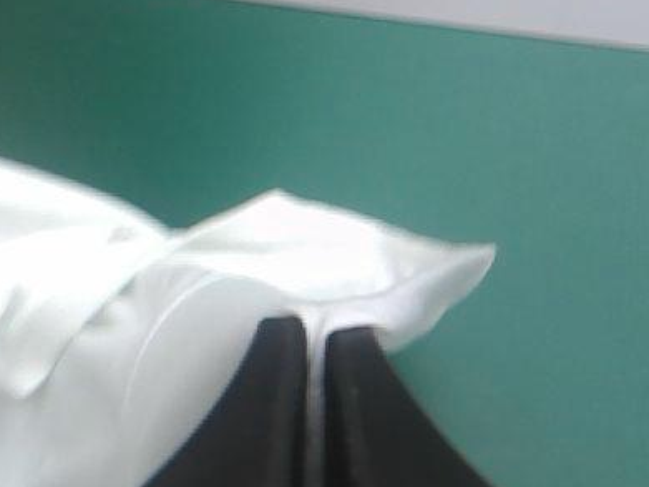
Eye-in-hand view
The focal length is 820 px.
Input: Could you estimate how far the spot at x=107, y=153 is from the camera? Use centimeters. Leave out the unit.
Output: 53.8
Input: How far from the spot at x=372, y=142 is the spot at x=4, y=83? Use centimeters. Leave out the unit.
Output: 26.3
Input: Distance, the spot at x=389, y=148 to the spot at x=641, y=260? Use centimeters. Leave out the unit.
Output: 16.4
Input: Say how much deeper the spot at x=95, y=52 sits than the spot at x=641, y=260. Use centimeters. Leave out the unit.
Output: 8.6
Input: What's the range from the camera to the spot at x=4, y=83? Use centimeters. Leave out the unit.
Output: 56.6
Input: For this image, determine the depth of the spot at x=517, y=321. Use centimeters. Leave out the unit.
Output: 47.7
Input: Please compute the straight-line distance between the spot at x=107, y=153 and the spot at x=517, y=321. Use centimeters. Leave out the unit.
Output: 28.0
